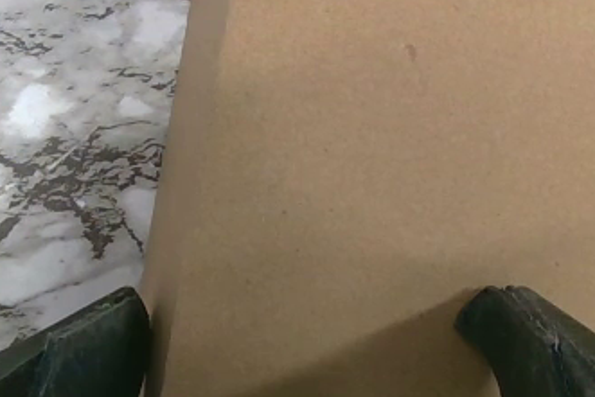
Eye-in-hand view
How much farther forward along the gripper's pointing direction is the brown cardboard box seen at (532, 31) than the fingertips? 4.3 cm
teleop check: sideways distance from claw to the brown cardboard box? 4.5 cm right
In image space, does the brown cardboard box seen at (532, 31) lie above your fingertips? yes
